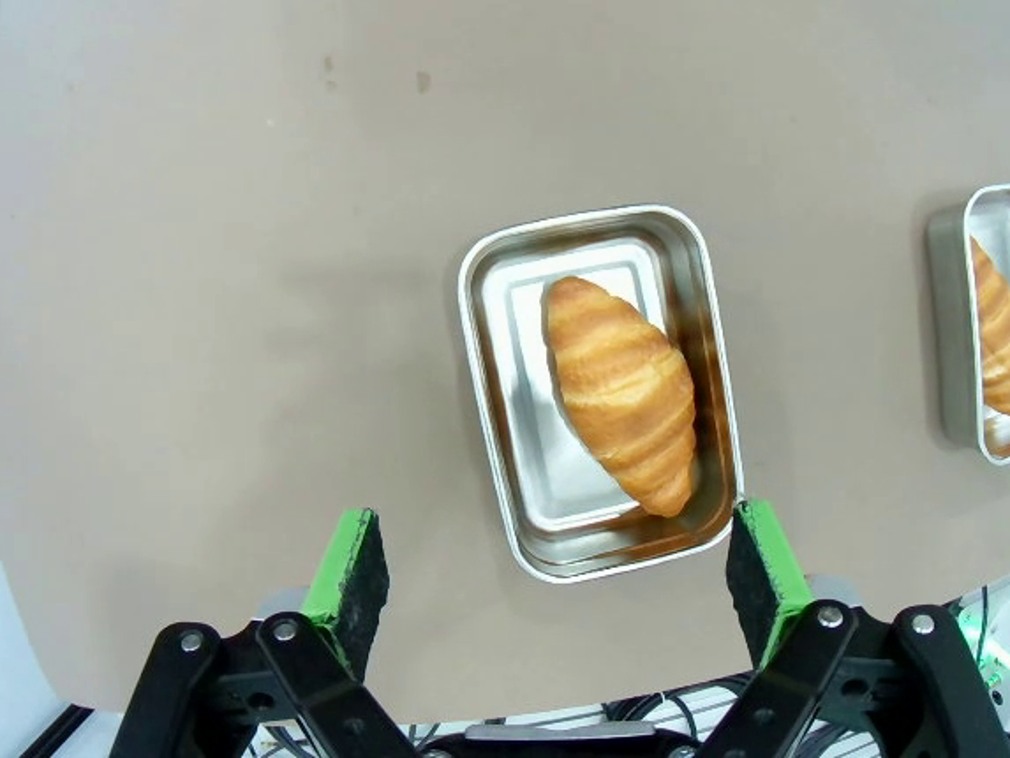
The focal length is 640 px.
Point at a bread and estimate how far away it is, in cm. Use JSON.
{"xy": [624, 379], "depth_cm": 32.0}
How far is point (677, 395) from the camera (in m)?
0.328
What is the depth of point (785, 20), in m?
0.362
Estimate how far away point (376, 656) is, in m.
0.372
